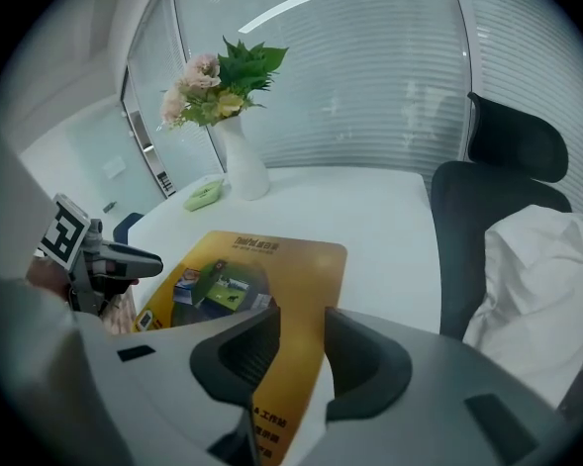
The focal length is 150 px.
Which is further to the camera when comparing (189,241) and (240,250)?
(189,241)

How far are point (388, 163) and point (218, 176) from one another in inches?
31.44

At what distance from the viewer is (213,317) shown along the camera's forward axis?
15.7 centimetres

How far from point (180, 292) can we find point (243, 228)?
0.521ft

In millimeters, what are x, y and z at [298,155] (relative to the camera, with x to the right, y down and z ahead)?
(24, -296, 536)

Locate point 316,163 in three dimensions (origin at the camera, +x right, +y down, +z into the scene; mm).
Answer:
(89, -258, 521)

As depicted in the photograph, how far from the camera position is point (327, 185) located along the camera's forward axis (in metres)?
0.342

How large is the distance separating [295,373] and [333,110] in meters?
0.581

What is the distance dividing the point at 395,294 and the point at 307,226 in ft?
0.532

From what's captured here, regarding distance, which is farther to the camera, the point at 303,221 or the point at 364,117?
the point at 364,117

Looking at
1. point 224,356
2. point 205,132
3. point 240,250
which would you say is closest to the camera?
point 224,356

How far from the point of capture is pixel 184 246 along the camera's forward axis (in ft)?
0.978

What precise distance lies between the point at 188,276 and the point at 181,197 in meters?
0.635

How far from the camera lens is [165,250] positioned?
310mm

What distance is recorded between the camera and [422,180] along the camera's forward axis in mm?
274

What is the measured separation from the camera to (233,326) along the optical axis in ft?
0.210

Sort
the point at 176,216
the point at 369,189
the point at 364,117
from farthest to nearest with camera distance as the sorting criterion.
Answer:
1. the point at 176,216
2. the point at 364,117
3. the point at 369,189

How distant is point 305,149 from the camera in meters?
0.507

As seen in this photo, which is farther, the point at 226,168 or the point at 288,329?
the point at 226,168

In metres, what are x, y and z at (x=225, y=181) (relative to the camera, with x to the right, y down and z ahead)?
(-0.296, -0.227, 0.623)

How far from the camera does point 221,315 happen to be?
15.7cm

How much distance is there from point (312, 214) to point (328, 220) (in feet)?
0.117

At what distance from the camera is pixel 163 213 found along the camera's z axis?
557 millimetres
